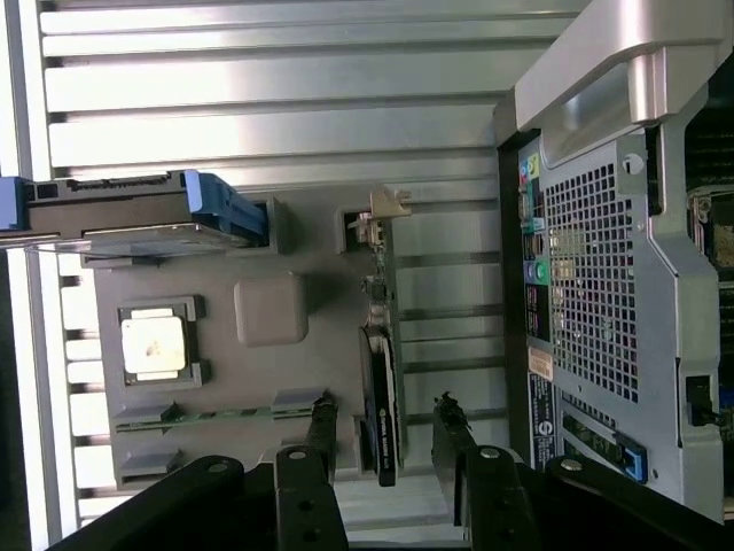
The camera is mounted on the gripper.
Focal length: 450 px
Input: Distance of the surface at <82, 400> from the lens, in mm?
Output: Around 333mm.
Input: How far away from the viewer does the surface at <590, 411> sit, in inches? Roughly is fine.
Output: About 10in from the camera.
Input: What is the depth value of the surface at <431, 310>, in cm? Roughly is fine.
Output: Close to 34cm.
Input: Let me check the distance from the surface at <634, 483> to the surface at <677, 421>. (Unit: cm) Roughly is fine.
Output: I'd say 11cm.
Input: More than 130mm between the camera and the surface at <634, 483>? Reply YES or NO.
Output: NO.
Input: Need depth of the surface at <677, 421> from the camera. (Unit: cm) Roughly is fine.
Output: Close to 17cm.
